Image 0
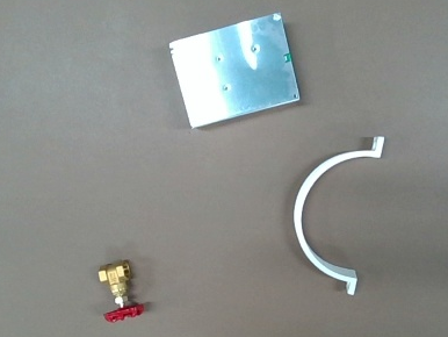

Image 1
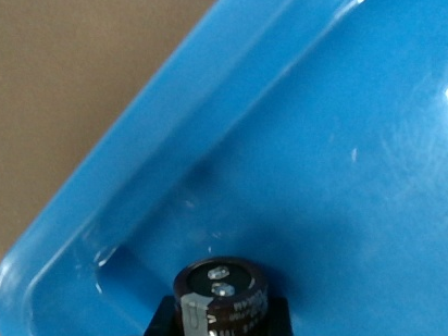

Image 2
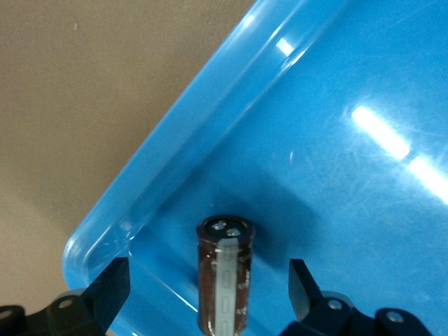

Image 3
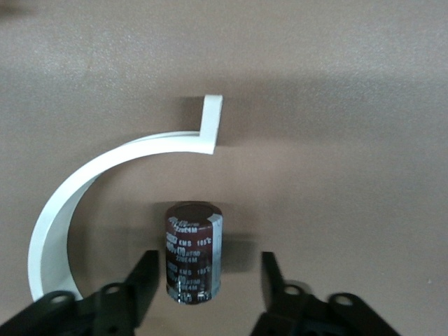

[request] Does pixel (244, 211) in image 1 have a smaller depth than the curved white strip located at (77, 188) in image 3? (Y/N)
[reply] N
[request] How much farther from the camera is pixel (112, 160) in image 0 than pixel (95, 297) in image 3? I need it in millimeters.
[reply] 474 millimetres
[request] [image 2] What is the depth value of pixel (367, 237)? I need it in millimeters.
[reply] 143 millimetres
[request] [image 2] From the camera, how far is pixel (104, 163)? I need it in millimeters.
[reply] 155 millimetres
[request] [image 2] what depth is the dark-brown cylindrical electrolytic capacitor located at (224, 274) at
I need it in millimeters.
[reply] 134 millimetres
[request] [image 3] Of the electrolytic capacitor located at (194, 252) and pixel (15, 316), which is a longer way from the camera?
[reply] The electrolytic capacitor located at (194, 252)
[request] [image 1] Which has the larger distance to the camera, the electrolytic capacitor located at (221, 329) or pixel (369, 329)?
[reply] Pixel (369, 329)
